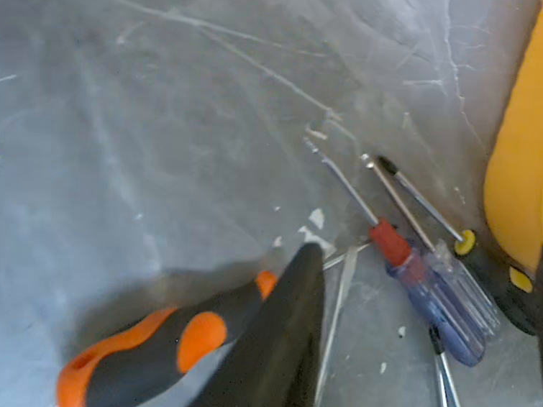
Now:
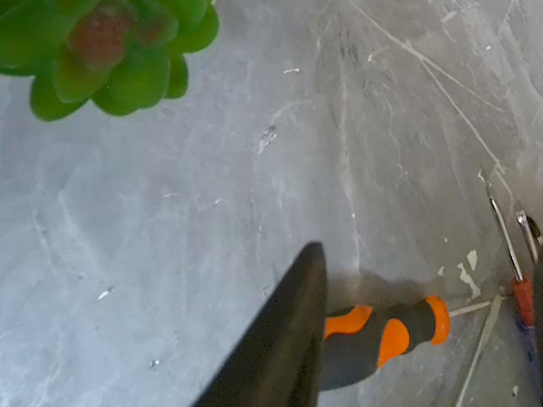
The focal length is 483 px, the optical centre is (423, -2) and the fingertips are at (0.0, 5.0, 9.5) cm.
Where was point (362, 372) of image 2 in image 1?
[159, 385]
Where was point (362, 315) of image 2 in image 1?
[154, 322]
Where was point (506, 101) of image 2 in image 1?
[327, 43]
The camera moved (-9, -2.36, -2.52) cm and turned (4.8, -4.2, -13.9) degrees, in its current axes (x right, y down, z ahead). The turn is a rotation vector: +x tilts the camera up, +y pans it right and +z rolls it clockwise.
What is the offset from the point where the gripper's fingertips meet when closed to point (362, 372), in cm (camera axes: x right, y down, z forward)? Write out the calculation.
In image 1: (159, 385)
Lens distortion: small
Corrected for the turn = (159, 385) rotated by (-4.8, 4.2, 13.9) degrees = (97, 361)
Parallax in x = 97 - 362 = -265 px
Pixels from centre = 97 - 423 = -326 px
Depth = (focal length * move right - pixels from centre * move ahead) / parallax = (483 * (-9) - (-326) * (-2.52)) / (-265) = (-4347 - 821.52) / (-265) = -5168.52 / (-265) = 19.5 cm
Right of the camera ≈ -2.5 cm
Down from the camera ≈ 14.2 cm
Offset = (right, down, depth) - fingertips = (-2.5, 14.2, 19.5) - (0.0, 5.0, 9.5) = (-2.5, 9.2, 10.0) cm
Is that point where the fingertips would close? no
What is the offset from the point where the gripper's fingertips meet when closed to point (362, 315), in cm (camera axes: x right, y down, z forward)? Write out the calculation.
In image 1: (154, 322)
Lens distortion: small
Corrected for the turn = (154, 322) rotated by (-4.8, 4.2, 13.9) degrees = (111, 295)
Parallax in x = 111 - 362 = -251 px
Pixels from centre = 111 - 423 = -312 px
Depth = (focal length * move right - pixels from centre * move ahead) / parallax = (483 * (-9) - (-312) * (-2.52)) / (-251) = (-4347 - 786.24) / (-251) = -5133.24 / (-251) = 20.5 cm
Right of the camera ≈ -2.6 cm
Down from the camera ≈ 12.6 cm
Offset = (right, down, depth) - fingertips = (-2.6, 12.6, 20.5) - (0.0, 5.0, 9.5) = (-2.6, 7.6, 11.0) cm
Is that point where the fingertips would close? no
